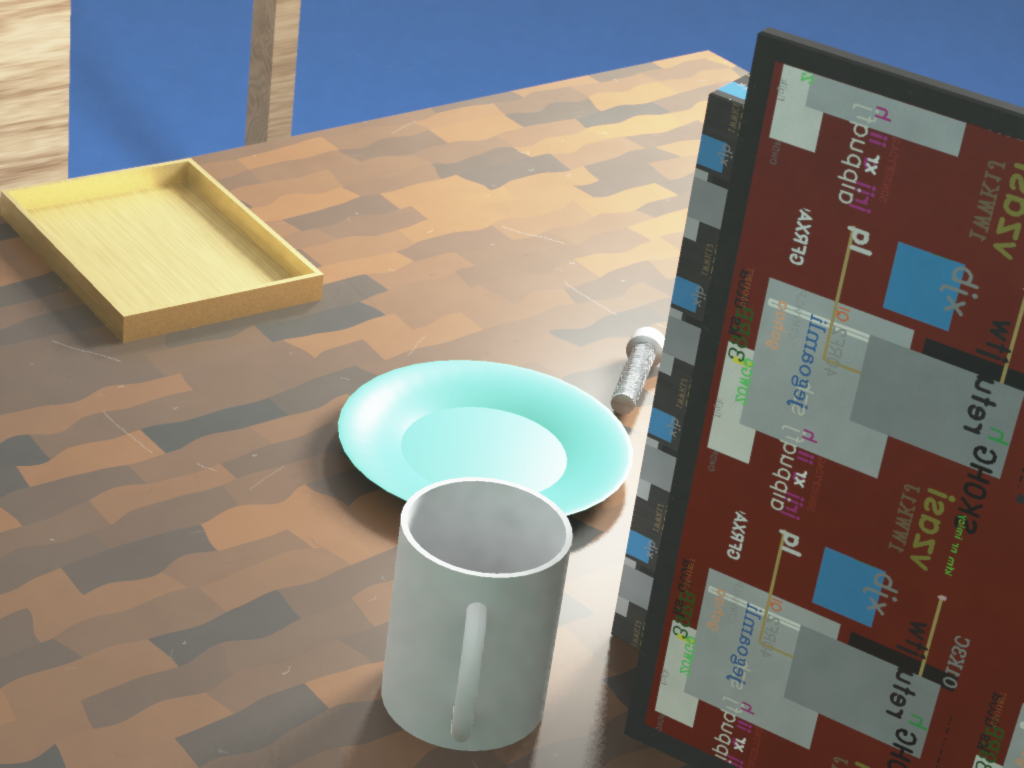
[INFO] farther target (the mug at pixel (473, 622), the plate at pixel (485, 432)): the plate
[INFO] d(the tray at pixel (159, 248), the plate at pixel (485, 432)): 1 ft
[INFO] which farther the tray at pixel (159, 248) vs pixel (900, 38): pixel (900, 38)
